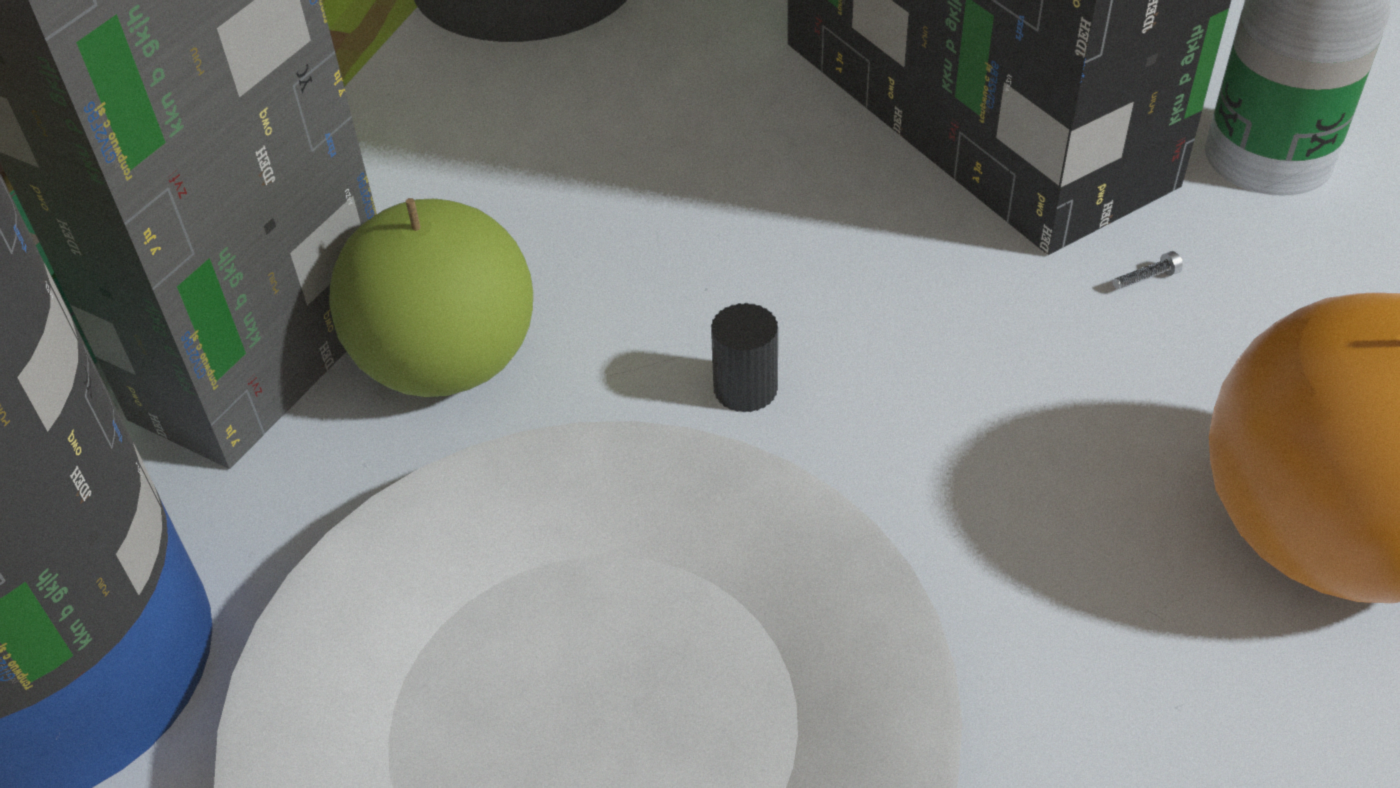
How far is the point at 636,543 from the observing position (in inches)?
15.87

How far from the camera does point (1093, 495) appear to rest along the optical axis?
416 millimetres

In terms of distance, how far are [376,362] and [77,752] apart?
5.15 inches

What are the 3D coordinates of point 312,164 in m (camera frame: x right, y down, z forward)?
(-0.111, -0.066, 0.418)

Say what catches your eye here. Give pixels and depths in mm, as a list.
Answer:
- cap (745,357): 424 mm

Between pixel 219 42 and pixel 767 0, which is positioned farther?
pixel 767 0

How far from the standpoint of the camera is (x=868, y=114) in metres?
0.539

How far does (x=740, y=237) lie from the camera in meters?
0.495

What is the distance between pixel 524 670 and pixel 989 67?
24.0 cm

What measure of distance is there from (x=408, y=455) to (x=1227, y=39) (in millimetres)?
352

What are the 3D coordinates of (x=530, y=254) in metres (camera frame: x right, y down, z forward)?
(-0.057, -0.047, 0.493)

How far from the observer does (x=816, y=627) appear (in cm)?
37.9

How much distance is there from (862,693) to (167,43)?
0.233 meters

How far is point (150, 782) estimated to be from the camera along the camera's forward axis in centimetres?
36.6

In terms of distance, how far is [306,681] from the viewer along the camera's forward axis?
37.0 centimetres

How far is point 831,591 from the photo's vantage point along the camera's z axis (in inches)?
15.09

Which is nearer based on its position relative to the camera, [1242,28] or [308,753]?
[308,753]

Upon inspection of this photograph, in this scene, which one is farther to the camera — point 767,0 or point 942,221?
point 767,0
